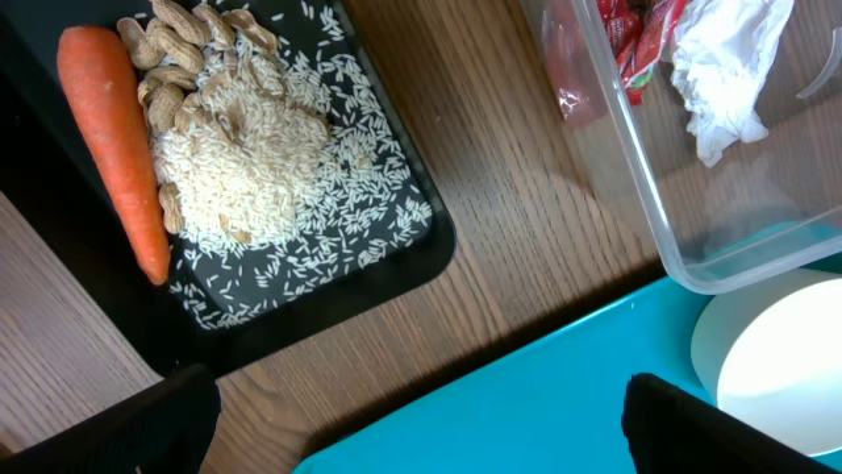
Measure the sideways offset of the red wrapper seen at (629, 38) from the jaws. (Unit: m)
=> 0.102 m right, roughly.
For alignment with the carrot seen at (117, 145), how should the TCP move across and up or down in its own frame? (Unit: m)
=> The gripper should go 0.152 m left and 0.021 m up.
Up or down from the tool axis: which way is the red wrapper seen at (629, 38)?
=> The gripper should go up.
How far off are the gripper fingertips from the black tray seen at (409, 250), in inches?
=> I estimate 6.5 in.
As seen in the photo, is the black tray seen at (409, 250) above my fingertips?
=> Yes.
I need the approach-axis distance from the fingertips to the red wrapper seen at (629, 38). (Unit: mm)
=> Something like 159 mm.
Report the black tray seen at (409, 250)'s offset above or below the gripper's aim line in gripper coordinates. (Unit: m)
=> Shift 0.049 m down.
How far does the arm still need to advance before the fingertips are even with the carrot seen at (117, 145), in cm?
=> It's 13.9 cm.
